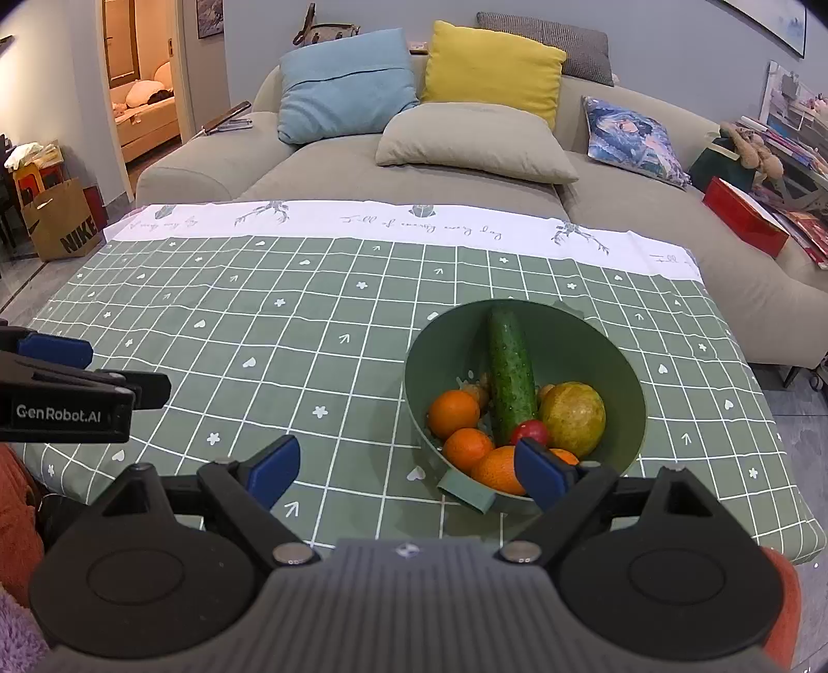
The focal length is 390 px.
Is the cucumber narrow enough relative to a 2 centimeters gripper opening? Answer: Nope
State which way the yellow-green round fruit at column 573, row 414 must move sideways for it to be horizontally centred in the photo. Answer: Left
The location of the cucumber at column 513, row 382: how do I move the yellow-green round fruit at column 573, row 414 there, using the camera's left/right, up/down and forward/back? Answer: 5 centimeters left; 2 centimeters up; 2 centimeters forward
